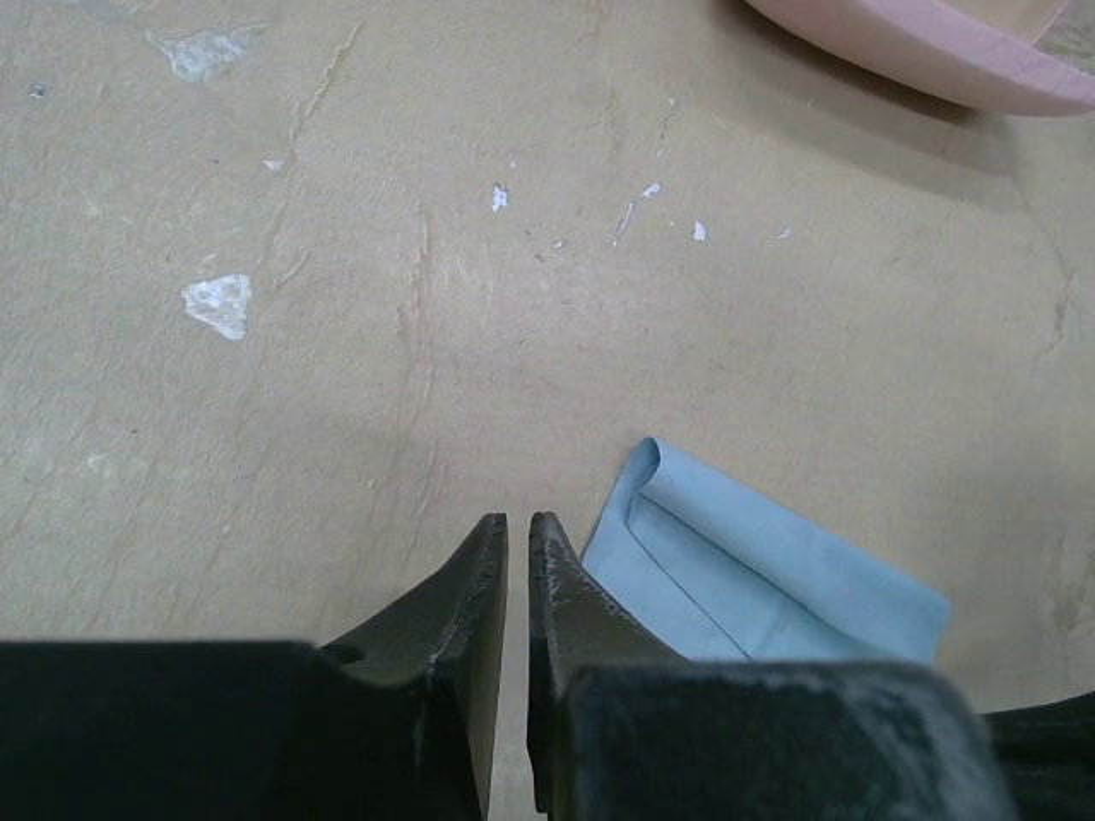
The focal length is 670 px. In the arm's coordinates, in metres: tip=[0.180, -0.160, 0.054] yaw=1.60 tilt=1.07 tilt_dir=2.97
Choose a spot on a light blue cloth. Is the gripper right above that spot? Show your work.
Light blue cloth: at (736, 580)
Where the gripper would land: (473, 532)
Offset right in the picture ≈ 0.087 m
Offset up in the picture ≈ -0.015 m
Picture right, in the arm's axes = (cos(yaw), sin(yaw)) = (cos(1.60), sin(1.60)) = (-0.029, 1.000)
Picture up, in the arm's axes = (-sin(yaw), cos(yaw)) = (-1.000, -0.029)
Move = offset right × picture right + offset up × picture up = 0.087 × (-0.029, 1.000) + (-0.015) × (-1.000, -0.029) = (0.012, 0.087) m
Goal = tip + move = (0.180, -0.160) + (0.012, 0.087) = (0.192, -0.073) m
Length of the move = √(0.012² + 0.087²) = 0.088 m
Lined up (within 0.02 m)? 0.088 ≥ 0.02, so no
